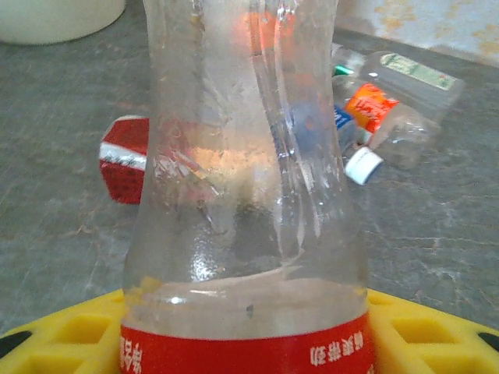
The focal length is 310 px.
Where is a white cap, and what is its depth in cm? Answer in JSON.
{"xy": [362, 164], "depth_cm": 26.5}
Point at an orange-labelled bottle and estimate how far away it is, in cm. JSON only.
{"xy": [374, 105], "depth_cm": 29.9}
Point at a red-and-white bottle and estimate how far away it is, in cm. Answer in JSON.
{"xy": [122, 160], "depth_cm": 23.1}
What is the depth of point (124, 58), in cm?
41.3
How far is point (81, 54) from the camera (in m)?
0.414
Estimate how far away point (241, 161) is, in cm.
6.5
